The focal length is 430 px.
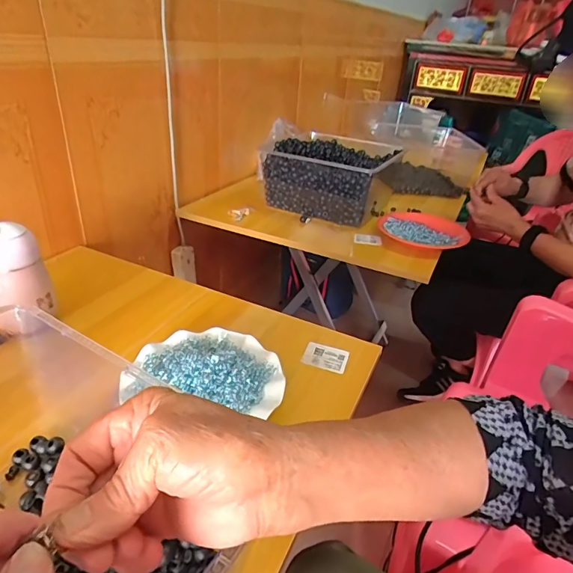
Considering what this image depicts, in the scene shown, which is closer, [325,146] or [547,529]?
[547,529]

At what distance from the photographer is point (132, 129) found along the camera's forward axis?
0.86 meters

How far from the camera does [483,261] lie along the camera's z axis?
1.04 metres

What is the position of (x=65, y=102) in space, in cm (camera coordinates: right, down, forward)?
(-36.6, -30.4, 71.2)

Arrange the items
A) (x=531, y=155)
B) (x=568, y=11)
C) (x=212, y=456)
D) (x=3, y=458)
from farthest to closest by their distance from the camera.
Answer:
(x=531, y=155), (x=568, y=11), (x=3, y=458), (x=212, y=456)

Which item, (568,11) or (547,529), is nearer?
(547,529)

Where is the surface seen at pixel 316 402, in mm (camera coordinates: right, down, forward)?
(40, 154, 572)

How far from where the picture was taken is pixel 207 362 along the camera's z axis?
1.655 ft

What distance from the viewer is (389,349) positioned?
1389mm

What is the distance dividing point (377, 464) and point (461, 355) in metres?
0.97

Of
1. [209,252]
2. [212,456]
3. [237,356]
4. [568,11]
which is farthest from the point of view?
[209,252]

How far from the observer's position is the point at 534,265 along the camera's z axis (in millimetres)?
1038

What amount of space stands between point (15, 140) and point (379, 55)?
2434 millimetres

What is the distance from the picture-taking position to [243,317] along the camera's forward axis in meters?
0.69

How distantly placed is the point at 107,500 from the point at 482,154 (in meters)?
1.80

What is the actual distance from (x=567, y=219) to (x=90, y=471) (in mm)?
1088

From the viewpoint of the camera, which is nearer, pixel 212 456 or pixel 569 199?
pixel 212 456

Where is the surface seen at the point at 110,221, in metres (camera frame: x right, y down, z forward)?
(-0.361, -0.132, 0.880)

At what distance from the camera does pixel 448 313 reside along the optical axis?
3.377 feet

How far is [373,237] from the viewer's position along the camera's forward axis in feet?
3.09

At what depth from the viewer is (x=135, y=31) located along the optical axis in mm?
786

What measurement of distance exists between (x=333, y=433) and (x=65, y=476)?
133 mm

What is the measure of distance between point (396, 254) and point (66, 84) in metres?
0.68
